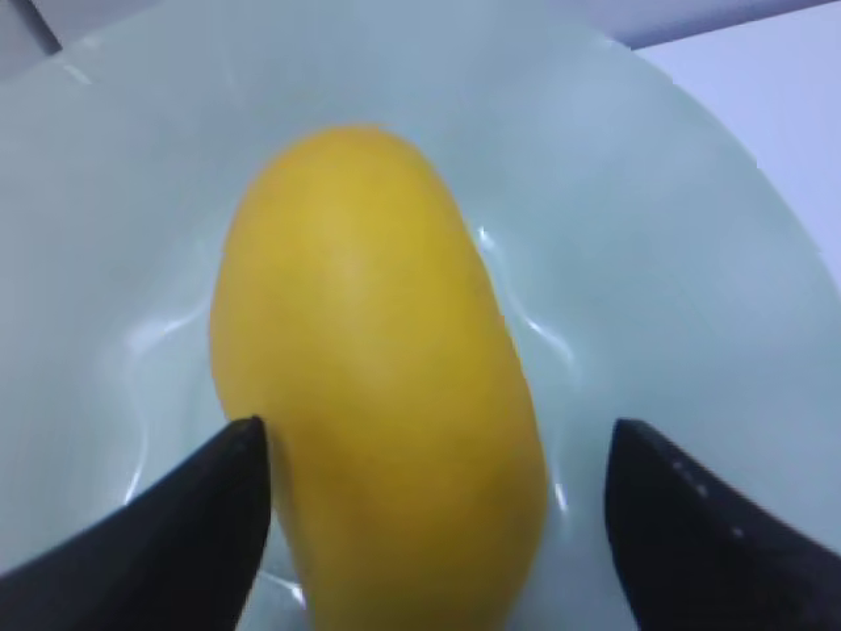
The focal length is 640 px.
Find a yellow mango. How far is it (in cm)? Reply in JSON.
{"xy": [376, 368], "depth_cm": 11.2}
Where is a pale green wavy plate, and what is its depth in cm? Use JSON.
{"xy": [656, 237], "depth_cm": 15.4}
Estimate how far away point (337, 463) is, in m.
0.112
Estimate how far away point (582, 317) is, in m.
0.170
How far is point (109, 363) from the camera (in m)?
0.174
